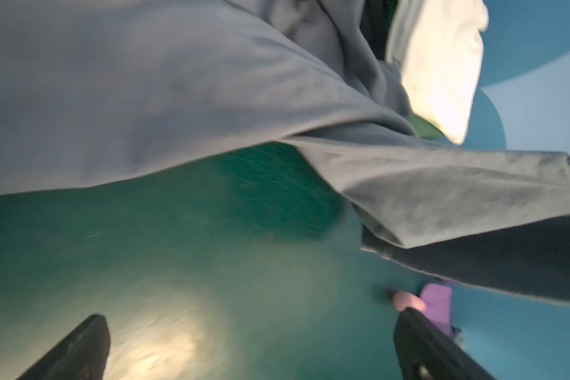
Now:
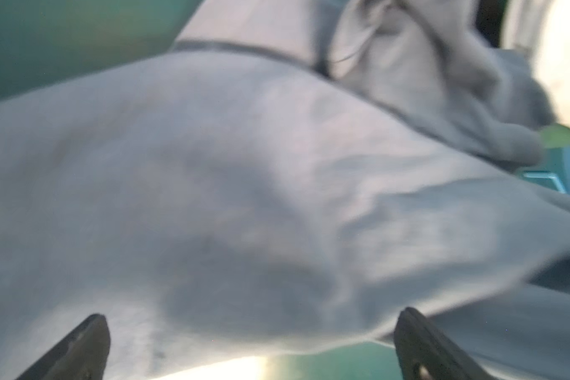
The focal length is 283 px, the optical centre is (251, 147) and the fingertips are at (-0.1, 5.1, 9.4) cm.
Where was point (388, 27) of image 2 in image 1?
[310, 19]
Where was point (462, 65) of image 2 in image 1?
[355, 56]
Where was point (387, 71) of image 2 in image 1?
[308, 46]
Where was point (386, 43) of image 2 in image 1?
[308, 27]
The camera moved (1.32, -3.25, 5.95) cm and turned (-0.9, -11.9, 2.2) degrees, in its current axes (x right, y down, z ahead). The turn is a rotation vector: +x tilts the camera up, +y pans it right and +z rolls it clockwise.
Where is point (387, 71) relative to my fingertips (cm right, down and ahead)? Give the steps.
Same point in image 1: (308, 46)
Lens distortion: small, but non-square pixels can throw off triangulation
Estimated depth ≈ 19.4 cm
Right of the camera ≈ 9.4 cm
Down from the camera ≈ -4.9 cm
Offset = (right, down, depth) - fingertips = (9.4, -4.9, 19.4) - (-0.1, 5.1, 9.4) = (9.5, -10.0, 10.0) cm
Would the fingertips close on that exact spot? no
